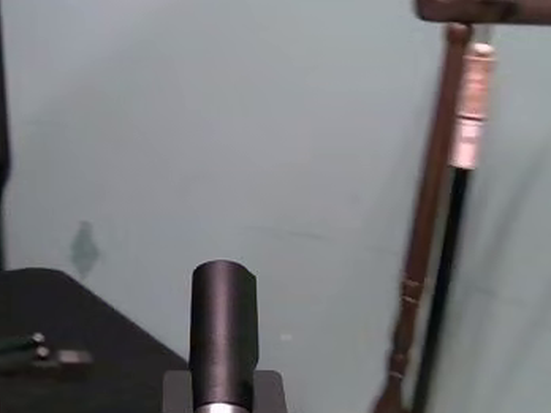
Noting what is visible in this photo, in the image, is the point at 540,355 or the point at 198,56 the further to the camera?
the point at 198,56

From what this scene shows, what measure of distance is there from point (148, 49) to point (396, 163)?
0.975ft

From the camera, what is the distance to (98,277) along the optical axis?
2.382ft

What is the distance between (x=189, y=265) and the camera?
610 mm

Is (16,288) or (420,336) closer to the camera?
(420,336)

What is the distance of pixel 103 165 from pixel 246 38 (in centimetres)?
25.5

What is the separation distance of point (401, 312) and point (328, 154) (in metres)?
0.188

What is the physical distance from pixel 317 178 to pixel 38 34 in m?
0.467

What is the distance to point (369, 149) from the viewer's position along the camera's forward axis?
458 millimetres

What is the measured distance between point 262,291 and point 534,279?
23.0 cm

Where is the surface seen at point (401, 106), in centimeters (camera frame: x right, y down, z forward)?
(8.4, -6.8, 43.6)

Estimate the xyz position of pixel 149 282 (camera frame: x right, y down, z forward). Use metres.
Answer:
(-0.135, 0.081, 0.657)

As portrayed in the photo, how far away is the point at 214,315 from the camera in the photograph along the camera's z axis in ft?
0.554

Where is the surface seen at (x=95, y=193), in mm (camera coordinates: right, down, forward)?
(-210, -15, 710)

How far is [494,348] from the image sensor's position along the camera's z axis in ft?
1.331

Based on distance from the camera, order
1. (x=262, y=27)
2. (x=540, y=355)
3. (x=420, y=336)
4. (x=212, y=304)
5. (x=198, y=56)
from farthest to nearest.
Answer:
(x=198, y=56) → (x=262, y=27) → (x=540, y=355) → (x=420, y=336) → (x=212, y=304)

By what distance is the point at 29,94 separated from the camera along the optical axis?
79.0 centimetres

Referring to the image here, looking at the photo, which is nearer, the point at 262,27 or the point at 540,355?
the point at 540,355

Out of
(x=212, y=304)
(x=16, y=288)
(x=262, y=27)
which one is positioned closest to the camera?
(x=212, y=304)

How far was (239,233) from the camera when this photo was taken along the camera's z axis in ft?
1.827

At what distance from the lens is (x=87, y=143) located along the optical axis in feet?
2.320

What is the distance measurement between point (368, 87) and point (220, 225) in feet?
0.644

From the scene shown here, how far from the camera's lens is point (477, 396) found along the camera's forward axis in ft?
1.368
